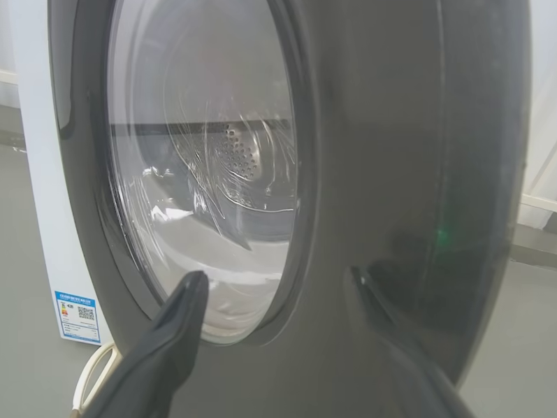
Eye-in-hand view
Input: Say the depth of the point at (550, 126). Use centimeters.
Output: Around 117.9 cm.
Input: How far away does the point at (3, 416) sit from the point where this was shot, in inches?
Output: Around 19.2 in.
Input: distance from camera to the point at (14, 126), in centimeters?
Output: Around 115.5 cm.
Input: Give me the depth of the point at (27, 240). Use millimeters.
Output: Around 831 mm.
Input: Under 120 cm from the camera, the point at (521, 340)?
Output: Yes.
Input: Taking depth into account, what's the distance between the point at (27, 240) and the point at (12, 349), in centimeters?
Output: Around 33.1 cm.
